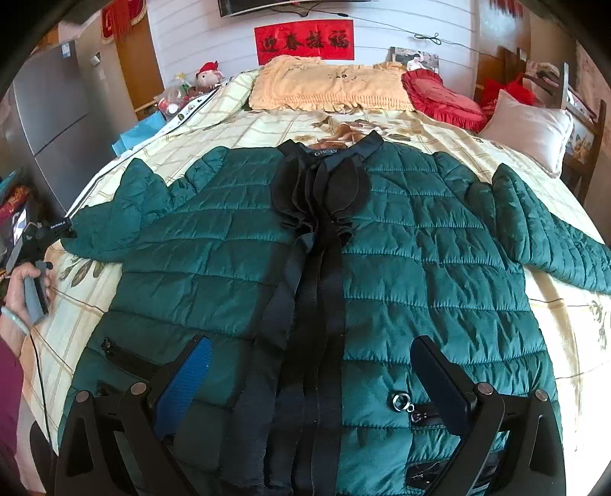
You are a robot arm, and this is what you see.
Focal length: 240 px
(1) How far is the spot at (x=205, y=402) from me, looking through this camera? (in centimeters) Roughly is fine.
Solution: 13cm.
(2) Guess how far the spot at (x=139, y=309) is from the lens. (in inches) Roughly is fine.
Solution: 7in.
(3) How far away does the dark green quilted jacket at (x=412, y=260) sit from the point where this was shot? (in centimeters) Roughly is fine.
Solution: 19cm.
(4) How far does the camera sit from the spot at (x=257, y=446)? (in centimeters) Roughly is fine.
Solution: 11cm.
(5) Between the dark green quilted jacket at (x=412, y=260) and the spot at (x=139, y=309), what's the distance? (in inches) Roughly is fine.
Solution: 10in.
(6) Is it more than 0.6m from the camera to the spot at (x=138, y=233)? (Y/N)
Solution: N.
